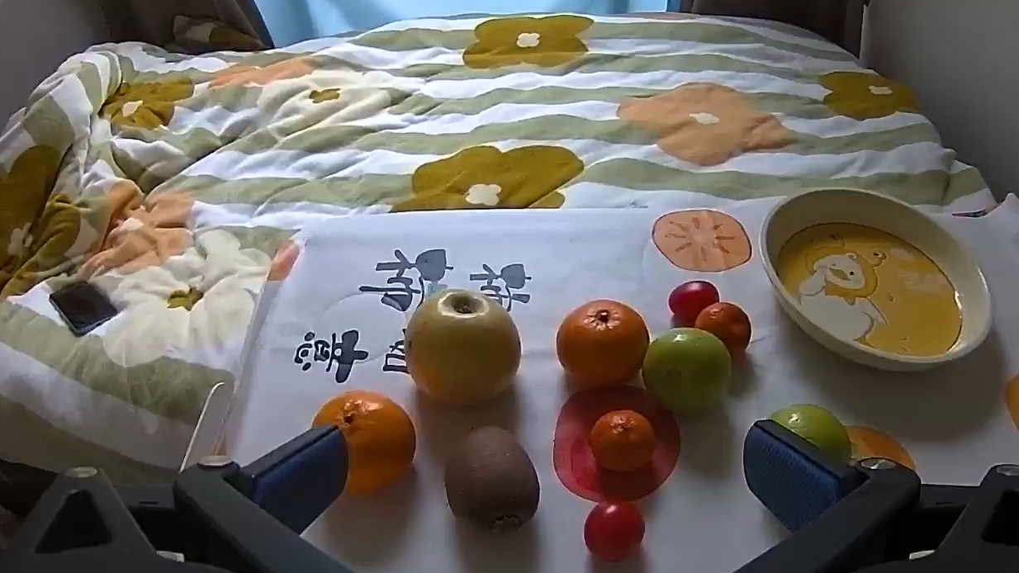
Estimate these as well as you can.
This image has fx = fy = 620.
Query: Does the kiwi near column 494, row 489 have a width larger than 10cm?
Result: No
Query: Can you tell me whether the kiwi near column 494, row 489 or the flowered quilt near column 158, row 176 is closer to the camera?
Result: kiwi
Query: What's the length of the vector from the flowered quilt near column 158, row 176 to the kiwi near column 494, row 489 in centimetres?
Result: 100.9
